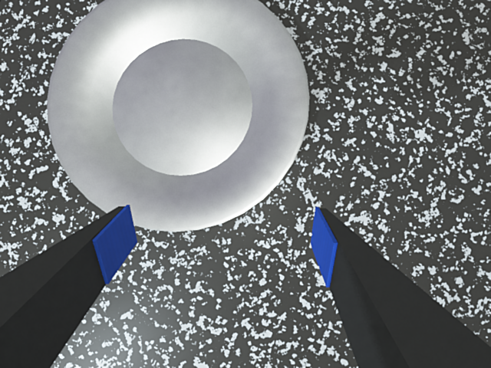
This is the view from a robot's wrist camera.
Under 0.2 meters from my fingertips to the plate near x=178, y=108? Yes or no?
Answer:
Yes.
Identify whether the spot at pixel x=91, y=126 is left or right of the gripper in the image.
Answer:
left
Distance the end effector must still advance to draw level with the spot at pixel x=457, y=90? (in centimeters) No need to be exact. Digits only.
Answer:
16
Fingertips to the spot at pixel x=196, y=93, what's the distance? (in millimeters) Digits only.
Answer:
160
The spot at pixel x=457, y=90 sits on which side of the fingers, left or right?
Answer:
right
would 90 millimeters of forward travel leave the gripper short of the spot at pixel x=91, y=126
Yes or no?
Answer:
Yes.
